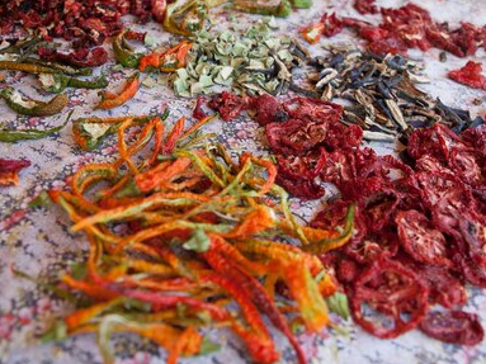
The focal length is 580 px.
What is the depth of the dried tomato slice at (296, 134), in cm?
47.7
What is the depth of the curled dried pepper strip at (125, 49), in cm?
55.8
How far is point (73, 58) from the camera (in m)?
0.541
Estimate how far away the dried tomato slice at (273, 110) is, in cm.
50.2
